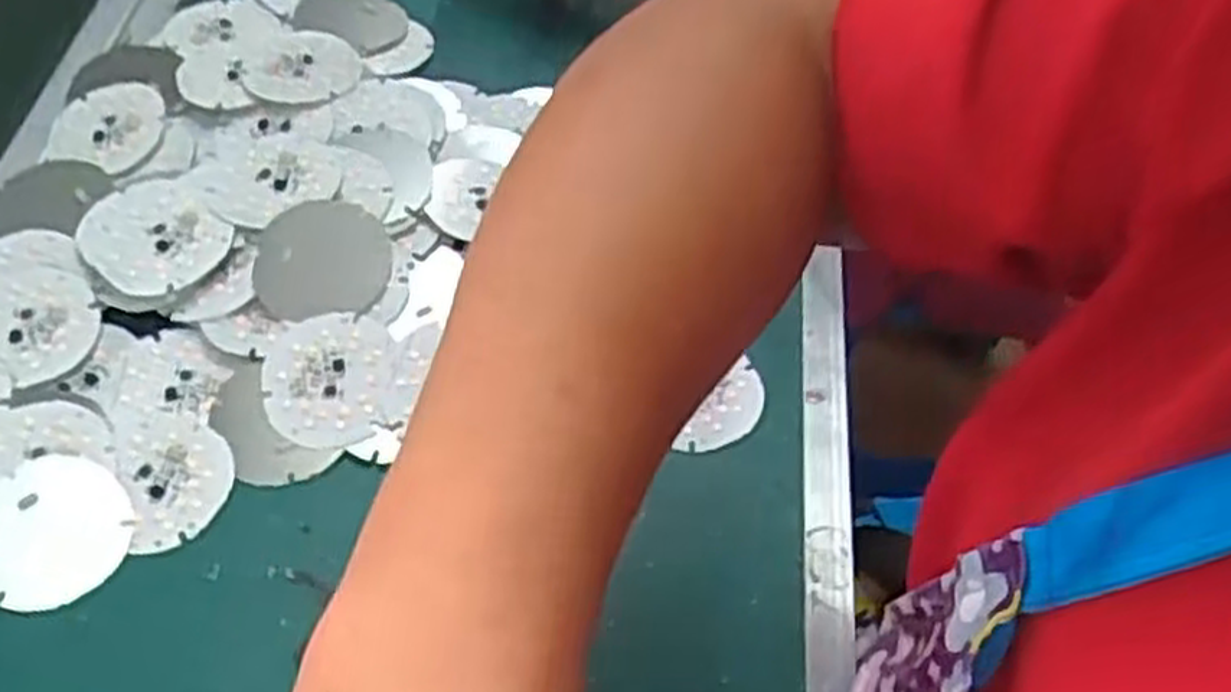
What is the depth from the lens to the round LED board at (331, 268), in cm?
49.8
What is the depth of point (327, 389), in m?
0.471
